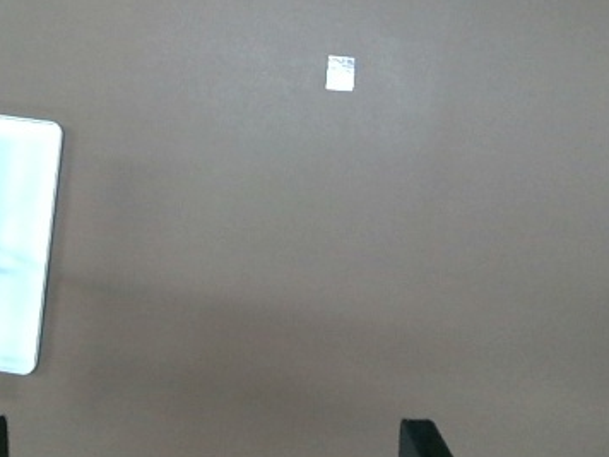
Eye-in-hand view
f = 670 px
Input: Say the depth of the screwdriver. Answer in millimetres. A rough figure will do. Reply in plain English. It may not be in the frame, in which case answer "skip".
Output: skip
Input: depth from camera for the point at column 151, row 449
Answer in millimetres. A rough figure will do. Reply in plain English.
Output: The distance between the camera and the point at column 151, row 449 comes out to 633 millimeters.
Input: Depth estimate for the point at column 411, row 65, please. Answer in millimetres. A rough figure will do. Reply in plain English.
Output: The range from the camera to the point at column 411, row 65 is 604 millimeters.
